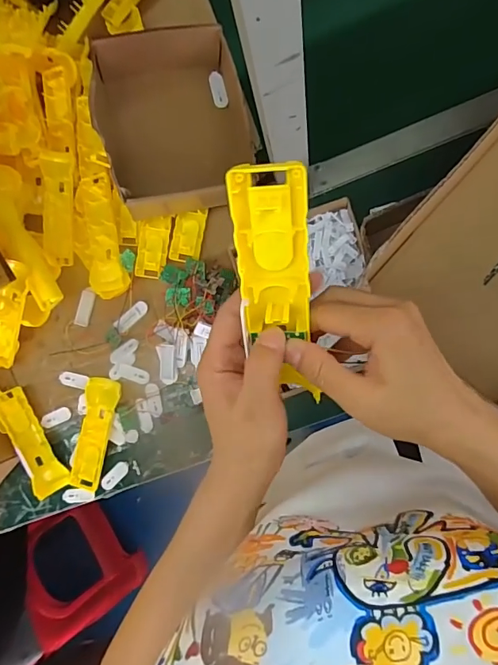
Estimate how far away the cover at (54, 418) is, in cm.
66.8
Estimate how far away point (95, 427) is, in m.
0.639
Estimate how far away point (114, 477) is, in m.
0.651
